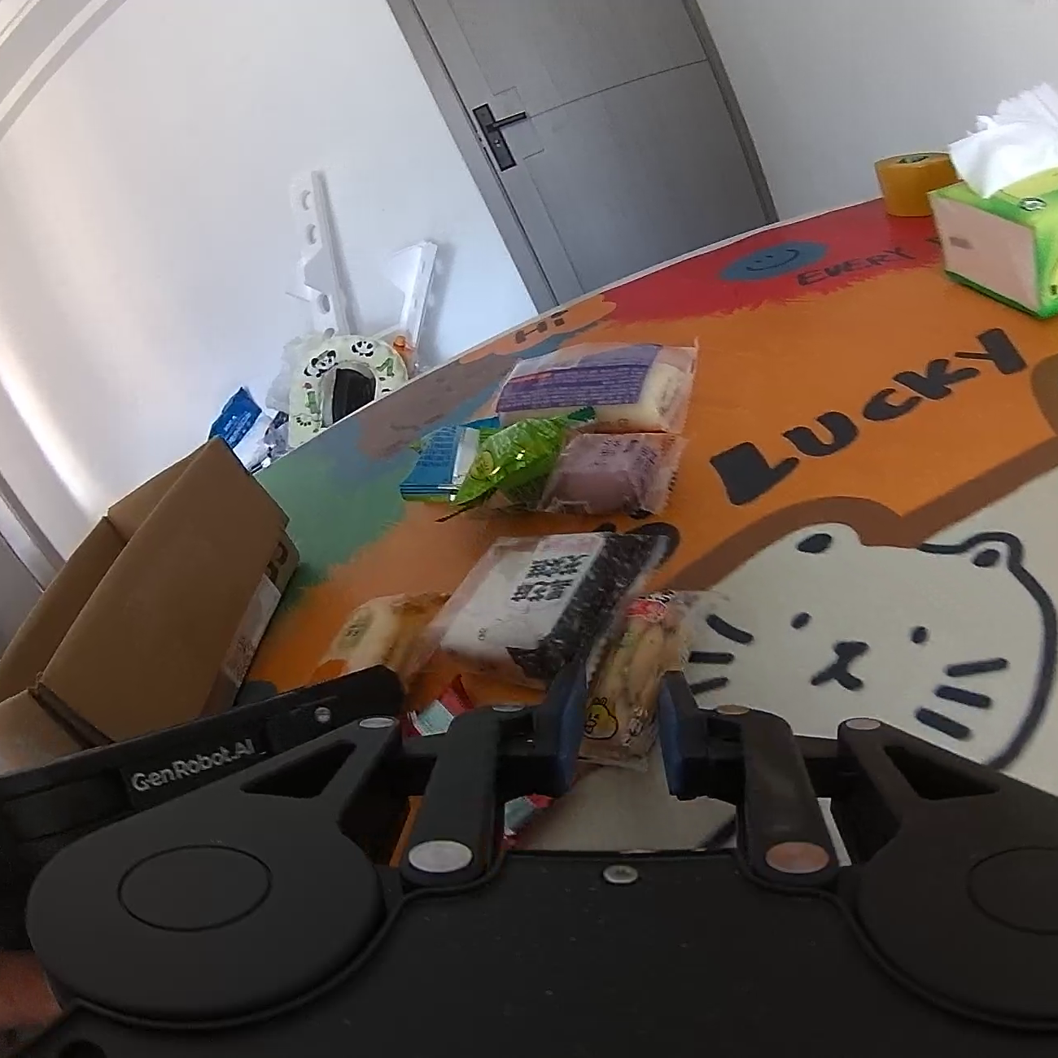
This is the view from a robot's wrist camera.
In this picture, how far from the camera is the black-and-white rice cake packet, in millimeters? No need to be exact.

166

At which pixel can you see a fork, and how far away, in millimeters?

not in view

What's the distance to the purple packet @ (x=612, y=475) from the camera position, in millimeters? No need to be exact.

243

Point to a colourful cartoon mat, then give the depth in millimeters.

(x=889, y=585), 177 mm

